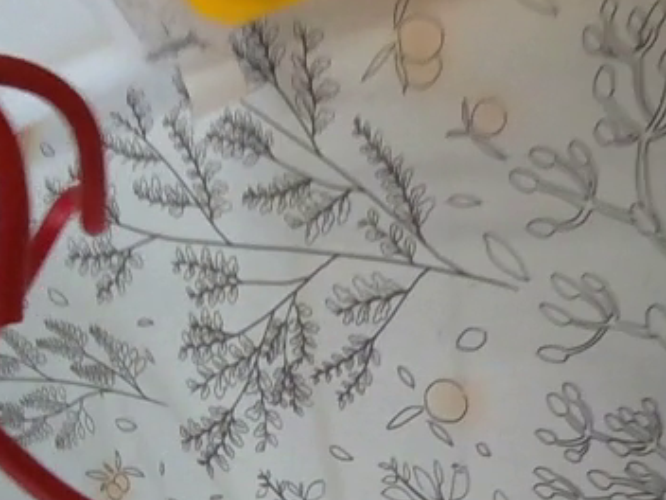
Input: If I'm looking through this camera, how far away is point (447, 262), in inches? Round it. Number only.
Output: 6
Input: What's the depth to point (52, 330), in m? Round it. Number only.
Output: 0.20
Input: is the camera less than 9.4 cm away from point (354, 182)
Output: Nope.
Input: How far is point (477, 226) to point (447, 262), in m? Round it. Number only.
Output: 0.01
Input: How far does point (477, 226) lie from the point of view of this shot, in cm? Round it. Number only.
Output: 14
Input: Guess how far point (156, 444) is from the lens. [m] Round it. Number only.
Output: 0.18
